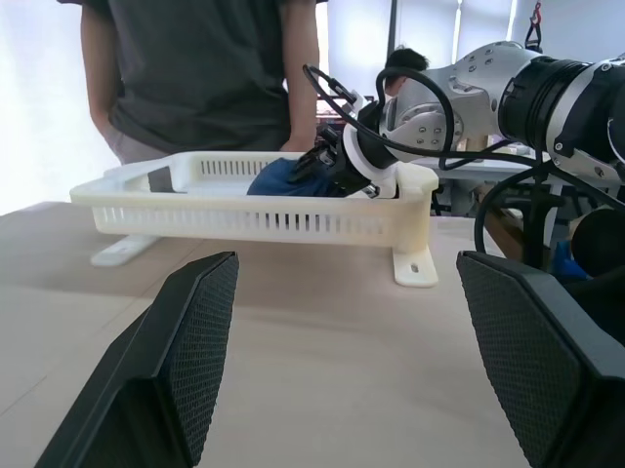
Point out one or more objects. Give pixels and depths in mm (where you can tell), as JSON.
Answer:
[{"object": "off-white basket", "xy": [244, 210], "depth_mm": 363}, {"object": "dark shirt", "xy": [204, 67]}]

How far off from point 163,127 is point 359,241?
0.60 metres

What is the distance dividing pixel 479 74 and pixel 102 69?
2.663ft

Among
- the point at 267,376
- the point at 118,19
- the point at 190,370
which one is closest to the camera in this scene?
the point at 190,370

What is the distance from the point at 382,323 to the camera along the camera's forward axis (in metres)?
0.33

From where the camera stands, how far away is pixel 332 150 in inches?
15.54

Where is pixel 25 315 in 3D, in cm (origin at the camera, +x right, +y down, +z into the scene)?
(-26.9, 7.5, 35.6)

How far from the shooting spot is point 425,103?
11.73 inches

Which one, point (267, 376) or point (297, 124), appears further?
point (297, 124)

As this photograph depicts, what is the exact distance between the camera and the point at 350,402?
24.5cm

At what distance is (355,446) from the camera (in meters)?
0.21

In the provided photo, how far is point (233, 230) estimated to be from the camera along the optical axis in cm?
37.4

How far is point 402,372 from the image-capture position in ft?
0.88

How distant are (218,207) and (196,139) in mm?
486

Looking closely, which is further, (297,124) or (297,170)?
(297,124)

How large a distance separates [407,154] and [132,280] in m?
0.31

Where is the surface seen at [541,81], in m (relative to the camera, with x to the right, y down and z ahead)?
(0.147, -0.099, 0.244)

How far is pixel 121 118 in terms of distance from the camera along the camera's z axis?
2.677 ft
